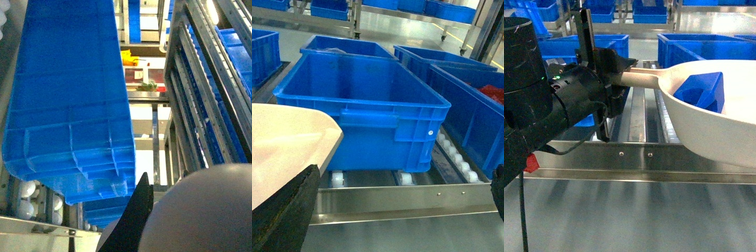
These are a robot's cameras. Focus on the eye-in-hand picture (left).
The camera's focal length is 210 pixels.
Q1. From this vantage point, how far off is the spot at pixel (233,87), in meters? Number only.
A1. 0.601

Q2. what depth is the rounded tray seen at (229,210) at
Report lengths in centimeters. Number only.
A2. 5.8

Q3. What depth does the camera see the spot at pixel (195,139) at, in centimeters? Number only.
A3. 101.4

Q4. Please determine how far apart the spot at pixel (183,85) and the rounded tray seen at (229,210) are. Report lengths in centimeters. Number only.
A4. 101.2

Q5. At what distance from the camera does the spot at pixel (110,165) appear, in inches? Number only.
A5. 11.8

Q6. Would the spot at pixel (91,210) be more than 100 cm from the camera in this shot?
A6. No

